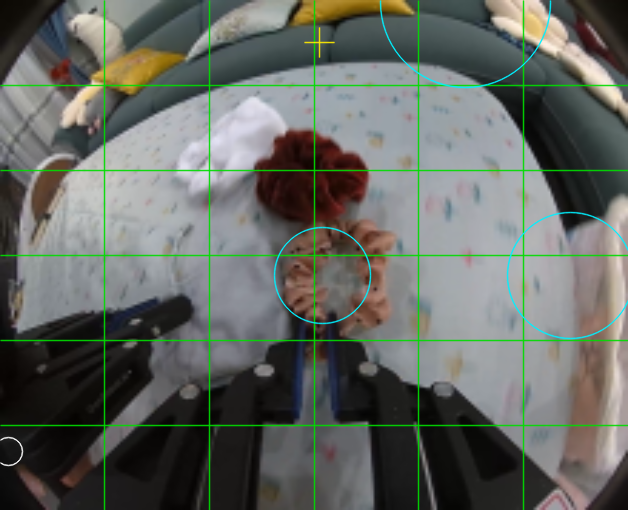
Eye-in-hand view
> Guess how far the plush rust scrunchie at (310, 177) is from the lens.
About 13.7cm.
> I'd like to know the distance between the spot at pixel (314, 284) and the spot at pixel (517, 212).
About 15.0cm.
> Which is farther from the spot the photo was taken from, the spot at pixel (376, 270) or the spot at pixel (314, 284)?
The spot at pixel (314, 284).
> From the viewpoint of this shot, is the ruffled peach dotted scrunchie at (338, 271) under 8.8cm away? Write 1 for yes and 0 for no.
0
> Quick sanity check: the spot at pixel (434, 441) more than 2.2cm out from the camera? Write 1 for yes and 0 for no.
1
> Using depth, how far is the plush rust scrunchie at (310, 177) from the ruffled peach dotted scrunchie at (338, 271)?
About 5.8cm.
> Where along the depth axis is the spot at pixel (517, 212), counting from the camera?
About 12.5cm.
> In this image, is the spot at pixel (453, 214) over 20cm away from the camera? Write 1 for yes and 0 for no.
0
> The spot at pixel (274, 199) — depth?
About 14.5cm.
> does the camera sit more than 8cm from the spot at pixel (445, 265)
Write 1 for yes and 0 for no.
1
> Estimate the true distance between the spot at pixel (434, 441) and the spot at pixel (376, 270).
About 8.2cm.
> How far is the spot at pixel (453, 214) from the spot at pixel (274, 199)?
About 11.3cm.
